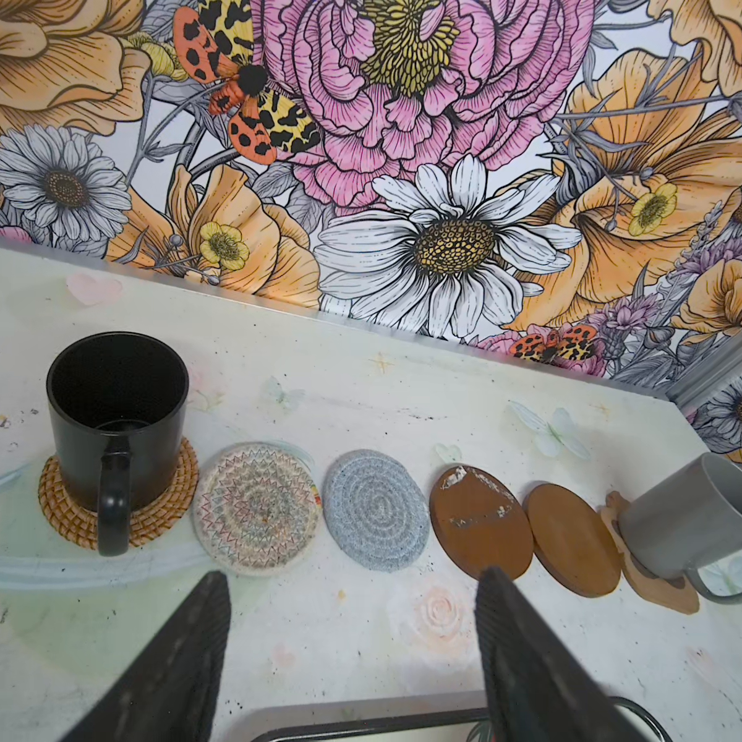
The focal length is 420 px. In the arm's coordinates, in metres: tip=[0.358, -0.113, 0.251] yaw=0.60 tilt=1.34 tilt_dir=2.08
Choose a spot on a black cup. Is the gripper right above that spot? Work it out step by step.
Black cup: pixel (118, 412)
Where the gripper would land: below the image
Error right in the image ≈ -0.120 m
Error up in the image ≈ 0.185 m
Image right, in the arm's axes = (cos(yaw), sin(yaw)) = (cos(0.60), sin(0.60)) = (0.825, 0.565)
Image up, in the arm's axes = (-sin(yaw), cos(yaw)) = (-0.565, 0.825)
Move = error right * image right + error up * image up = -0.120 * (0.825, 0.565) + 0.185 * (-0.565, 0.825) = (-0.204, 0.085) m
New position = tip + move = (0.358, -0.113) + (-0.204, 0.085) = (0.154, -0.028) m
Length of the move = sqrt((-0.204)^2 + 0.085^2) = 0.221 m
Lined up (within 0.02 m)? 0.221 >= 0.02, so no
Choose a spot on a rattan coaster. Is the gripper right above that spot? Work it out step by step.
Rattan coaster: pixel (167, 514)
Where the gripper would land: below the image
Error right in the image ≈ -0.064 m
Error up in the image ≈ 0.130 m
Image right, in the arm's axes = (cos(yaw), sin(yaw)) = (cos(0.60), sin(0.60)) = (0.825, 0.565)
Image up, in the arm's axes = (-sin(yaw), cos(yaw)) = (-0.565, 0.825)
Move = error right * image right + error up * image up = -0.064 * (0.825, 0.565) + 0.130 * (-0.565, 0.825) = (-0.126, 0.071) m
New position = tip + move = (0.358, -0.113) + (-0.126, 0.071) = (0.232, -0.042) m
Length of the move = sqrt((-0.126)^2 + 0.071^2) = 0.145 m
Lined up (within 0.02 m)? 0.145 >= 0.02, so no
